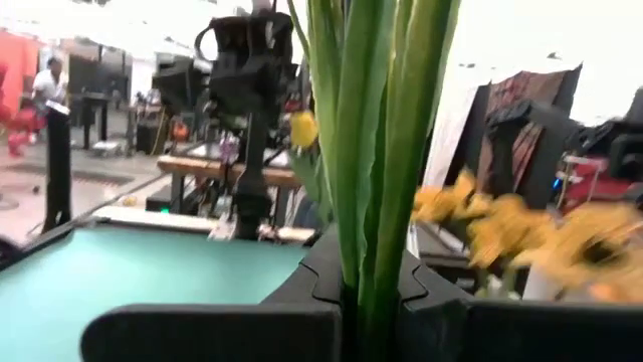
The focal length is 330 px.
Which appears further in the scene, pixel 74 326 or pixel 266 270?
pixel 266 270

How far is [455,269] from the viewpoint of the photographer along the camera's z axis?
784mm

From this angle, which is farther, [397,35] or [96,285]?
[96,285]

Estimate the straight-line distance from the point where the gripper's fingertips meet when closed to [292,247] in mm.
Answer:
669

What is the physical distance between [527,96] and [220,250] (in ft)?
8.726

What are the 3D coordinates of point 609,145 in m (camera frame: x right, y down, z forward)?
(0.531, -0.072, 0.598)

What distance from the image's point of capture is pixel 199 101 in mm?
353

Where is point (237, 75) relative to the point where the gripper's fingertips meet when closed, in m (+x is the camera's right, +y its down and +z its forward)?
(-0.096, -0.126, 0.213)

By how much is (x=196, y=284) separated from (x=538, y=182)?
264.1cm

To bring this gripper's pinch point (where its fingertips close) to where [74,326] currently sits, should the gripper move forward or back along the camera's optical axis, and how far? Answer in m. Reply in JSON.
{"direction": "forward", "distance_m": 0.323}

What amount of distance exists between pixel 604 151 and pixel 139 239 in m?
0.960

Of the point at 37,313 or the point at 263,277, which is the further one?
the point at 263,277

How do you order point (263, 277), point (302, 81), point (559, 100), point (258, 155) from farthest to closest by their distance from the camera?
point (559, 100) → point (258, 155) → point (263, 277) → point (302, 81)

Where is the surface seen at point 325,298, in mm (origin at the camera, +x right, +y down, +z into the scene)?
(0, 22, 62)

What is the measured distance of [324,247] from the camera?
3.28 inches

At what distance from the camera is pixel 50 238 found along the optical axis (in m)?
0.630

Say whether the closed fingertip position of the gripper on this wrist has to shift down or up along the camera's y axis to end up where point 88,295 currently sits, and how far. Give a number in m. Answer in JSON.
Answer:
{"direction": "down", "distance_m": 0.153}

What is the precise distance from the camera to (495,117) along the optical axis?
82.6cm

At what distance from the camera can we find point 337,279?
0.069 m

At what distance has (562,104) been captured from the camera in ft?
7.407

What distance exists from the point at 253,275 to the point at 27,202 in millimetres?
3614

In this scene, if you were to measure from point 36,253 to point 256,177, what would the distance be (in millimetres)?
423

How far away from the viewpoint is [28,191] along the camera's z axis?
3333 mm

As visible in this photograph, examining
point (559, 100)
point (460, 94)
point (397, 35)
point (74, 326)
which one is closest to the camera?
point (397, 35)

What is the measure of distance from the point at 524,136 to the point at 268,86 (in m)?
2.710

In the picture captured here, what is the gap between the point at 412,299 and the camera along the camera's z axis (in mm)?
62

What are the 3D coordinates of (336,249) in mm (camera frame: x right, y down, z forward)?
(3, 17, 83)
